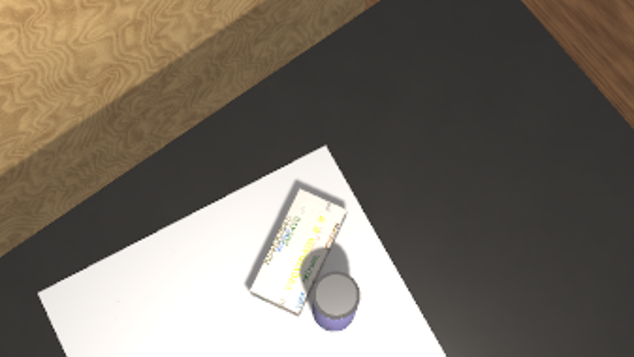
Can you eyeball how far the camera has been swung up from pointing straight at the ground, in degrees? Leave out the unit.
16

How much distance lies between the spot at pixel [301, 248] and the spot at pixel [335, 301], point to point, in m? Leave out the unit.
0.131

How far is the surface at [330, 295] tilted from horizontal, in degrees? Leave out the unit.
0

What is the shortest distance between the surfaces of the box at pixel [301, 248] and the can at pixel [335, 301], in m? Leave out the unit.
0.009

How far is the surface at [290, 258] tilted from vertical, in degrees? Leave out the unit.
90

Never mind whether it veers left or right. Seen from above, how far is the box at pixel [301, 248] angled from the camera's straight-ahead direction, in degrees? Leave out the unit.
25

